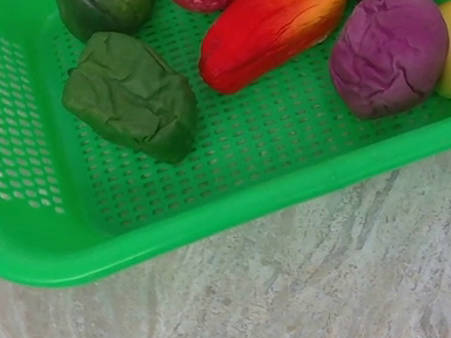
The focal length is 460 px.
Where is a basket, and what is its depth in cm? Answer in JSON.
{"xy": [51, 205], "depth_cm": 29.5}
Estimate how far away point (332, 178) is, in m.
0.22
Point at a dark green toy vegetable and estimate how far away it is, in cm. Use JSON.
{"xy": [123, 90], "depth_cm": 27.8}
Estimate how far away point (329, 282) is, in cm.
30.6
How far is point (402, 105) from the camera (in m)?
0.28
